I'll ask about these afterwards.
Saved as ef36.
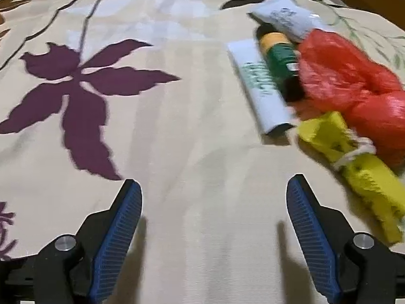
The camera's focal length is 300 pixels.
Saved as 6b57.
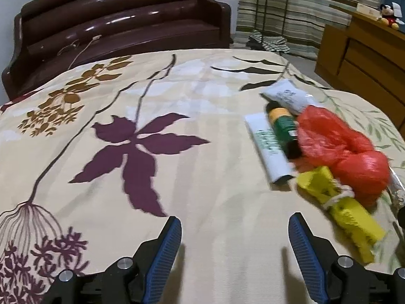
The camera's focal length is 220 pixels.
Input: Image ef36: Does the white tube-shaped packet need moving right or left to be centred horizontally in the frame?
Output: left
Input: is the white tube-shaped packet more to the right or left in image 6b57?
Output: right
